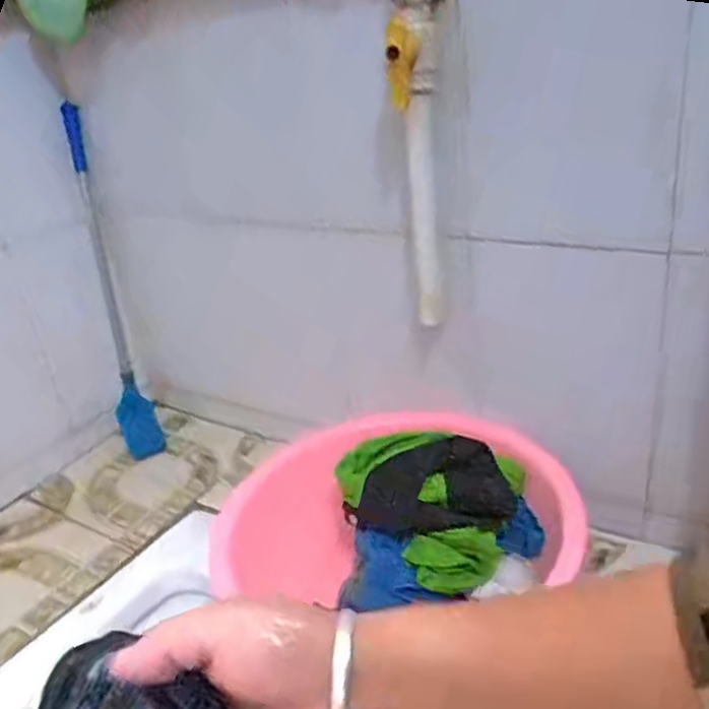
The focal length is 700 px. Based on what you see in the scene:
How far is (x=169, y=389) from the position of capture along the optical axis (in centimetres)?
120.1

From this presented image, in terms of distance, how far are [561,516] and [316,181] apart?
0.509 m

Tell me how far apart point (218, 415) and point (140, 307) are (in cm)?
22.1

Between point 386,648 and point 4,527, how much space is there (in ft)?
2.829

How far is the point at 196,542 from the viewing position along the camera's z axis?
940 millimetres

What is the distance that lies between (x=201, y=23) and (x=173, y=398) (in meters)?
0.596

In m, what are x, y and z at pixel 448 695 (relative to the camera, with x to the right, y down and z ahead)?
(0.038, 0.137, 0.283)

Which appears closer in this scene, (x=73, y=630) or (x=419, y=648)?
(x=419, y=648)

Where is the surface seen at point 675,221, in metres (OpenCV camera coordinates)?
(0.289, -0.119, 0.632)

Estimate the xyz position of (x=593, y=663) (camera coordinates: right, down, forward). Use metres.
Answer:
(0.093, 0.120, 0.272)

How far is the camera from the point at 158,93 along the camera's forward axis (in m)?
1.025

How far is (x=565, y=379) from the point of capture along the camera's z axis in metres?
1.039

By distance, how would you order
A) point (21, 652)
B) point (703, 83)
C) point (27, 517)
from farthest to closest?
point (27, 517) > point (21, 652) > point (703, 83)

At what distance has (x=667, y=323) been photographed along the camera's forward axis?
33.98 inches

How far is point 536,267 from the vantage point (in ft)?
2.635

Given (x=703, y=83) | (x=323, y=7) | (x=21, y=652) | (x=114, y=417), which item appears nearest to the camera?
(x=703, y=83)

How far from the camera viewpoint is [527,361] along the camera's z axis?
1026 mm

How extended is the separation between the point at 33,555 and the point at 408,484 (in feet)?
1.748

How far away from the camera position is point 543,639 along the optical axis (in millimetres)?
277

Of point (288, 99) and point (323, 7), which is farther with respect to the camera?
point (288, 99)

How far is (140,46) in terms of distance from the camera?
98.6 cm

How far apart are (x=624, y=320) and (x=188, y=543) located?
2.086 feet

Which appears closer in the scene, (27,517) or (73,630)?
(73,630)
